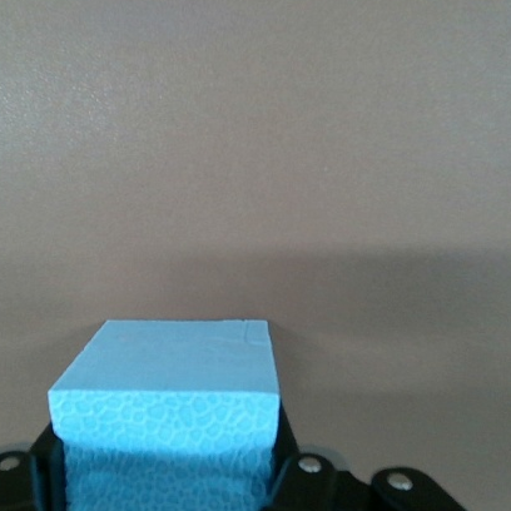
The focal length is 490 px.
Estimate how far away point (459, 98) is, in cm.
16.9
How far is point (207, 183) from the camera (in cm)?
17.4
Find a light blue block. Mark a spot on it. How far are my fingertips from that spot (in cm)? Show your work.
Where the fingertips would meet: pixel (177, 420), depth ≈ 16.4 cm
Light blue block: pixel (165, 405), depth ≈ 12.3 cm
Forward = object depth − fingertip depth = 12.3 − 16.4 = -4.1 cm
Right of the fingertips ≈ 0.0 cm
Down from the fingertips ≈ -1.9 cm
Distance = √(forward² + right² + down²) = √((-4.1)² + 0.0² + (-1.9)²) = 4.5 cm
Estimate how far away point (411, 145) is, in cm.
17.1
